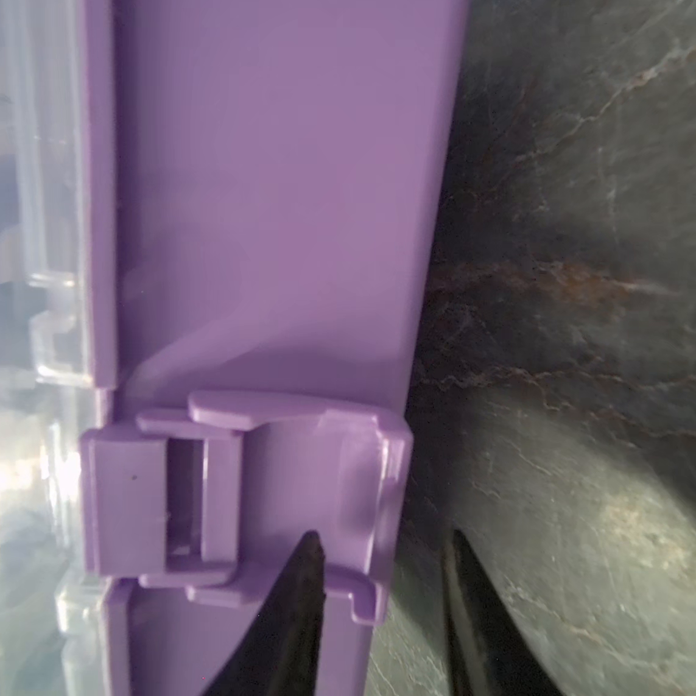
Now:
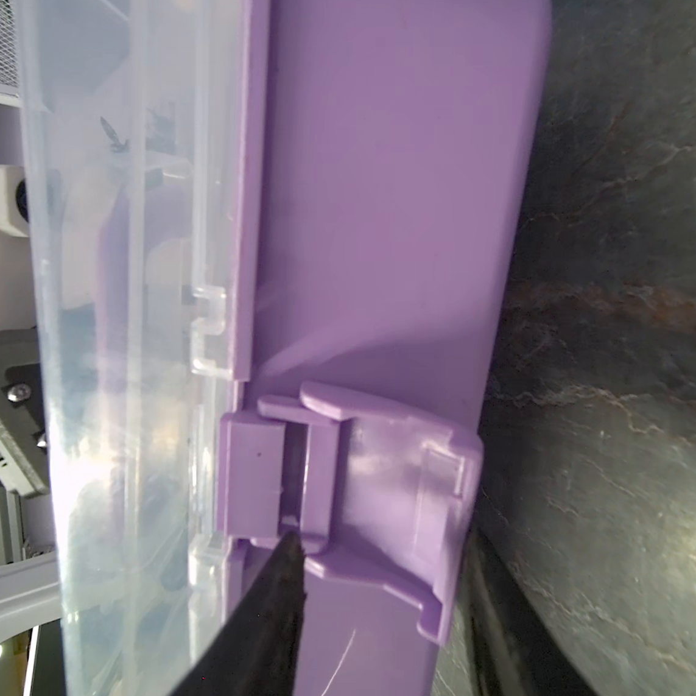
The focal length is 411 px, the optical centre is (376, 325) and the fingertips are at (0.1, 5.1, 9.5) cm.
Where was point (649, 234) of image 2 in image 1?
[558, 207]
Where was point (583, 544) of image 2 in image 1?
[505, 525]
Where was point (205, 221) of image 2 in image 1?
[40, 190]
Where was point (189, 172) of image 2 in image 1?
[11, 129]
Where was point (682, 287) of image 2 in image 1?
[589, 261]
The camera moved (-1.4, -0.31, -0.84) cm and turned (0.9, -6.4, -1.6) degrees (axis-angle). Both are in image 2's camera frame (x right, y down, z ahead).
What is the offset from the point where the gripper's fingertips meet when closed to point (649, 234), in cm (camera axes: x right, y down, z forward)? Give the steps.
Match in image 1: (558, 207)
Lens distortion: small
With the camera's turn undone = (558, 207) rotated by (-0.9, 6.4, 1.6) degrees = (618, 213)
Disparity in x = 618 - 649 = -31 px
Pixels from centre = 618 - 376 = 242 px
Depth = (focal length × move right - pixels from centre × move ahead) / disparity = (411 × (-1.4) - 242 × (-0.84)) / (-31) = (-575.4 - (-203.28)) / (-31) = -372.12 / (-31) = 12.0 cm
Right of the camera ≈ 8.0 cm
Down from the camera ≈ -2.5 cm
From the fingertips = (right, down, depth) - fingertips = (8.0, -2.5, 12.0) - (0.1, 5.1, 9.5) = (7.9, -7.6, 2.5) cm
Would the fingertips close on that exact spot? no
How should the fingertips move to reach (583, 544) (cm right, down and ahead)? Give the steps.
Match in image 1: (505, 525)
Lens distortion: small
With the camera's turn undone = (505, 525) rotated by (-0.9, 6.4, 1.6) degrees = (553, 546)
Disparity in x = 553 - 583 = -30 px
Pixels from centre = 553 - 376 = 177 px
Depth = (focal length × move right - pixels from centre × move ahead) / disparity = (411 × (-1.4) - 177 × (-0.84)) / (-30) = (-575.4 - (-148.68)) / (-30) = -426.72 / (-30) = 14.2 cm
Right of the camera ≈ 7.2 cm
Down from the camera ≈ 7.1 cm
From the fingertips = (right, down, depth) - fingertips = (7.2, 7.1, 14.2) - (0.1, 5.1, 9.5) = (7.1, 2.0, 4.7) cm
Would the fingertips close on that exact spot? no
